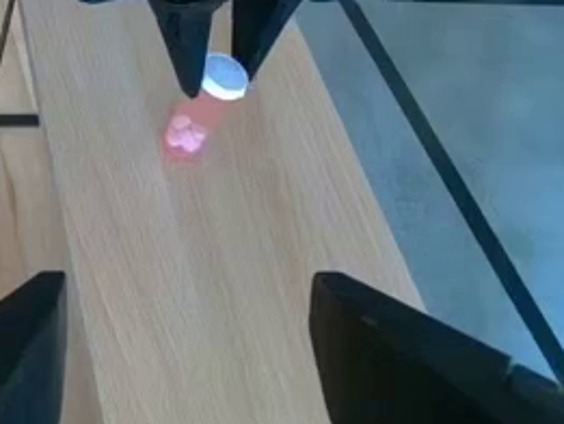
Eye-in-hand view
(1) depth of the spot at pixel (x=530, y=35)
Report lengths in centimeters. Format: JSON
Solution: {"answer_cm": 277.3}
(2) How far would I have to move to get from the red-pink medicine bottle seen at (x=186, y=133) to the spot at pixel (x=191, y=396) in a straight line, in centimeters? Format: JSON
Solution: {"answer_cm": 14.9}
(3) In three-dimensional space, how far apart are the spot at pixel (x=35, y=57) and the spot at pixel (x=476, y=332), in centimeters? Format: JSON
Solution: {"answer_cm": 160.9}
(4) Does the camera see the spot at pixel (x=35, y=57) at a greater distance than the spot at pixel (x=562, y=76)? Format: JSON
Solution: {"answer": false}
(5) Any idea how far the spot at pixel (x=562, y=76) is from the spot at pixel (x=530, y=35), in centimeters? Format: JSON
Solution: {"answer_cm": 19.6}
